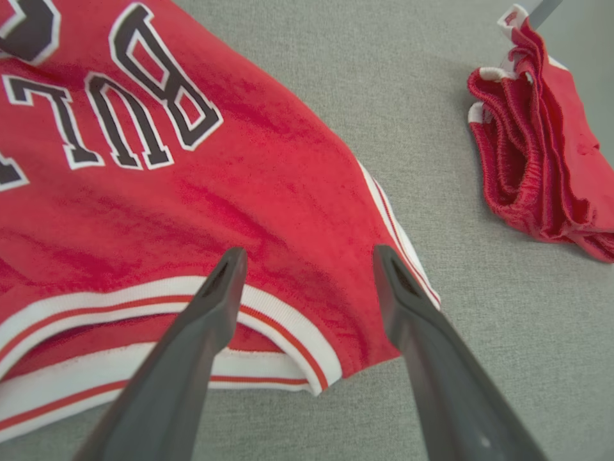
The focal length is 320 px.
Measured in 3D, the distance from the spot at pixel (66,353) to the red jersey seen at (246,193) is 102 mm.
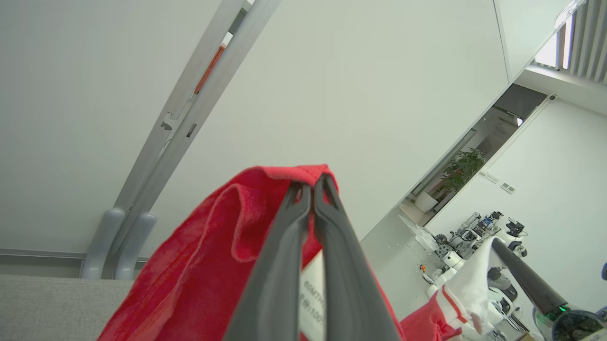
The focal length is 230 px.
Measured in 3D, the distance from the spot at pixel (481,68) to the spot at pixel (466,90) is 88 mm.
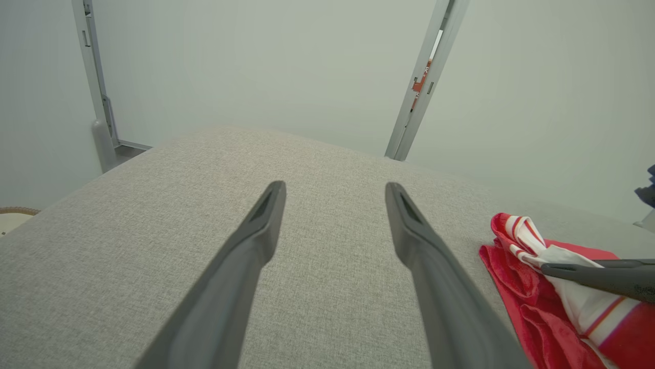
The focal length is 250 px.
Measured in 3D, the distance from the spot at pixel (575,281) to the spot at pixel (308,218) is 255 mm.
